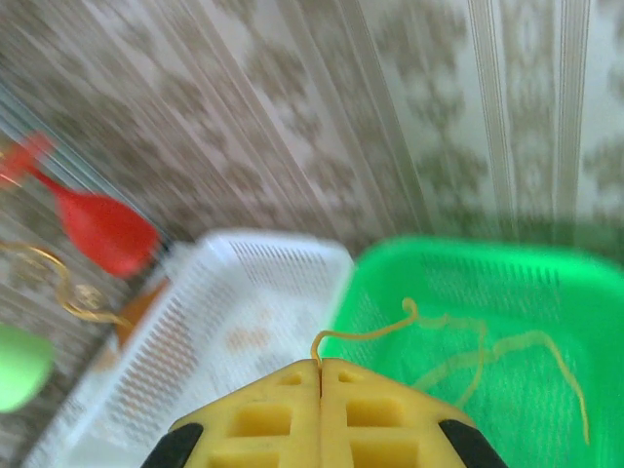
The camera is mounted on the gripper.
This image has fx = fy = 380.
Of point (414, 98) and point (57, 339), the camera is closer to point (414, 98).
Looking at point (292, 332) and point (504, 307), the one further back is point (292, 332).
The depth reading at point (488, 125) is 31.8 centimetres.
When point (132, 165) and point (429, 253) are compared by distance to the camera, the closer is point (429, 253).
